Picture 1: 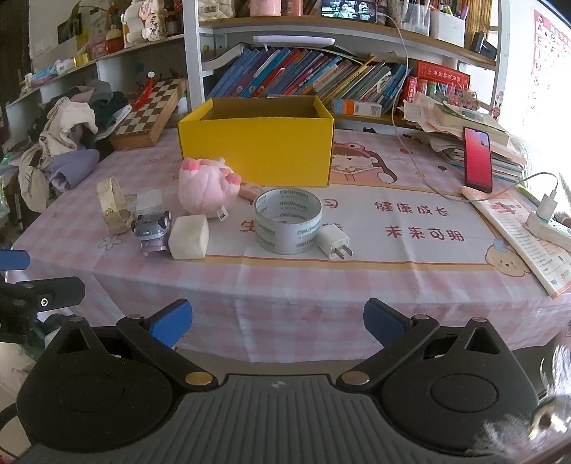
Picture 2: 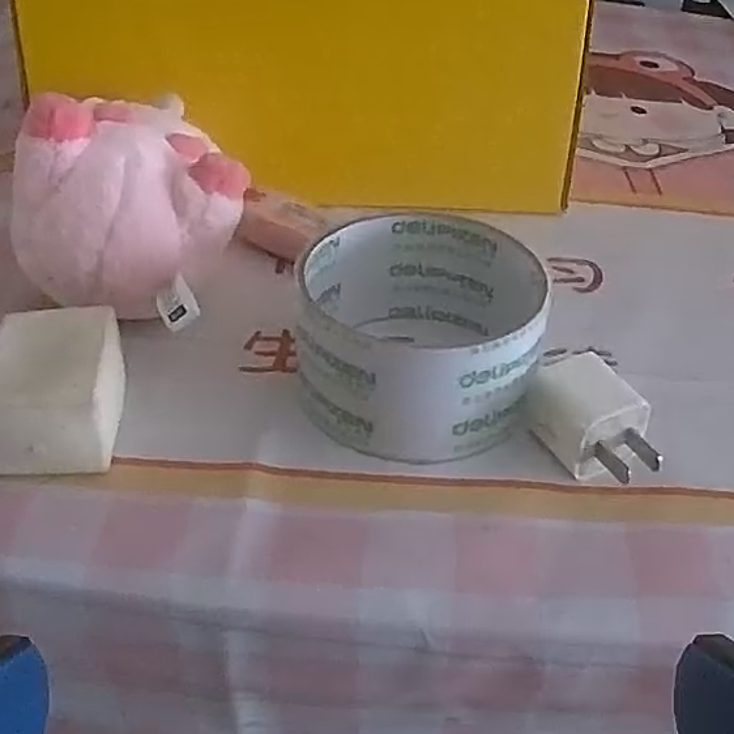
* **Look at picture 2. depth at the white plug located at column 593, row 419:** 29 centimeters.
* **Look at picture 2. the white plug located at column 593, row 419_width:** 3 centimeters.
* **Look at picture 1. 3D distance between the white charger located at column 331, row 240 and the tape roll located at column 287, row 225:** 5 centimeters.
